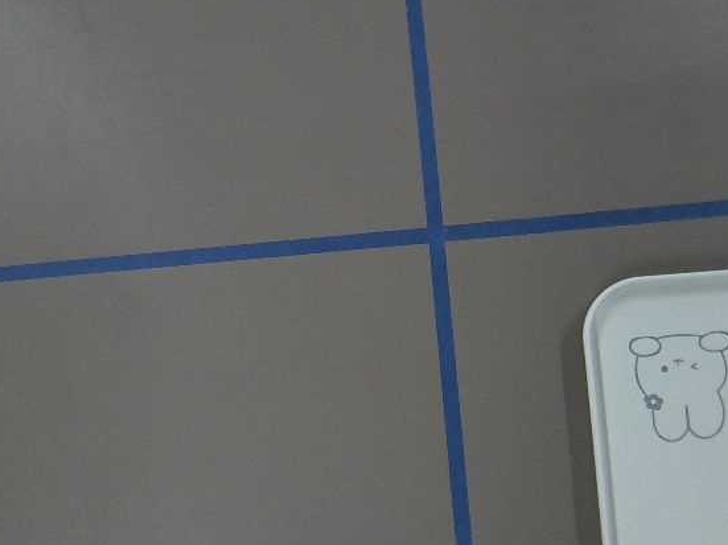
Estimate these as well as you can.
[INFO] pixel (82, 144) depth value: 40 cm
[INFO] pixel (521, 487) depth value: 37 cm
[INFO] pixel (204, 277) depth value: 39 cm
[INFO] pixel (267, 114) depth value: 40 cm
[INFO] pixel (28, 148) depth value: 41 cm
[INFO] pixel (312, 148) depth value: 39 cm
